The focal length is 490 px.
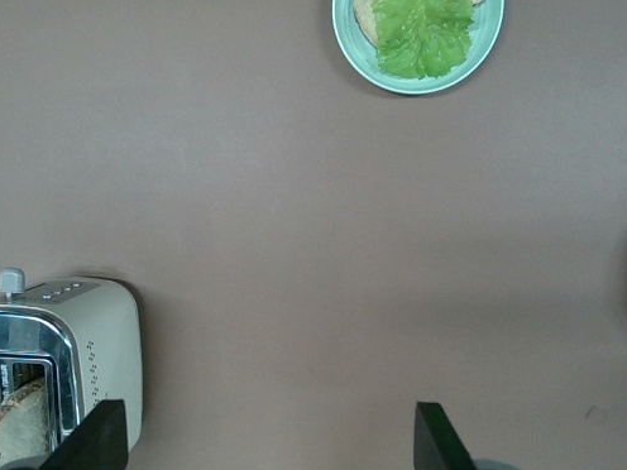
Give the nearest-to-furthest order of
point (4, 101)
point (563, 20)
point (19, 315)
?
1. point (19, 315)
2. point (563, 20)
3. point (4, 101)

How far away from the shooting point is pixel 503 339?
64.1cm

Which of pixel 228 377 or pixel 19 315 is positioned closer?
pixel 19 315

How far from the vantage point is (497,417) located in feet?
2.14

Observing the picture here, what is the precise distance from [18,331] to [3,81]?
0.35 meters

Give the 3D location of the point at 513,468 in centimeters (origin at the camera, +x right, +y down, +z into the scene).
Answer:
(27.1, 31.6, 65.7)

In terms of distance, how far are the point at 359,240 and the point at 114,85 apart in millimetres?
375

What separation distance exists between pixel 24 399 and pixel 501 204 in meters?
0.59

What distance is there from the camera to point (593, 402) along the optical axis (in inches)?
25.37

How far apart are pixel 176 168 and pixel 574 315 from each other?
0.55 meters

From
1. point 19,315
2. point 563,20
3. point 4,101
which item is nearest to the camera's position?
point 19,315

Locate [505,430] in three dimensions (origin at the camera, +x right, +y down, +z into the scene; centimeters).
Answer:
(25.7, 26.2, 65.3)

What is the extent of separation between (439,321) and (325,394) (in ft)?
0.60

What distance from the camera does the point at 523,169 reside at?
0.62 metres

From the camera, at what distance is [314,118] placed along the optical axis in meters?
0.62

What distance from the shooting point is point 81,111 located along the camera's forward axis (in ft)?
2.08

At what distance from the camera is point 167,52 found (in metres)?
0.62

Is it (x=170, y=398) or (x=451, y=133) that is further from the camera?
(x=170, y=398)

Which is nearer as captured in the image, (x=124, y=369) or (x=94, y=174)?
(x=124, y=369)

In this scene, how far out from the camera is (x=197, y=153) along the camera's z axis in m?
0.63

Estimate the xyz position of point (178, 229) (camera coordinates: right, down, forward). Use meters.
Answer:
(-0.179, -0.007, 0.645)

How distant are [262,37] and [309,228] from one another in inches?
9.69

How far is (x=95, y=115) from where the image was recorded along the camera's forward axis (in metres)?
0.63
